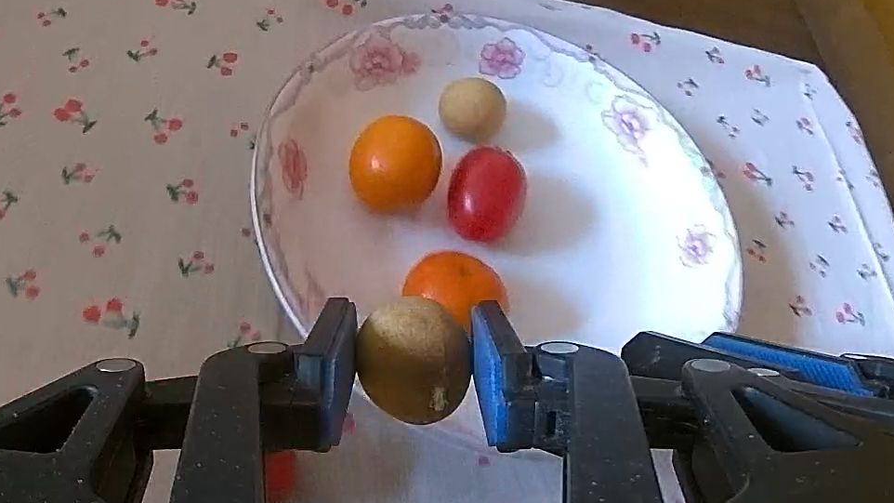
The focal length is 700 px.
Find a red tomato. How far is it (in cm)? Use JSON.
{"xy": [486, 194], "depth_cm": 24.5}
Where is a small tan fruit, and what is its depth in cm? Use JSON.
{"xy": [472, 108], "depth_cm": 27.0}
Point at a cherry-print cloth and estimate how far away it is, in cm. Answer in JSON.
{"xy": [6, 134], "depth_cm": 23.2}
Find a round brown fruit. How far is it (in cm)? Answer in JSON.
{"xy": [414, 380], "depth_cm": 13.6}
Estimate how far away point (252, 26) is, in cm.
30.3
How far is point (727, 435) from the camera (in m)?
0.073
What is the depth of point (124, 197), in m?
0.233
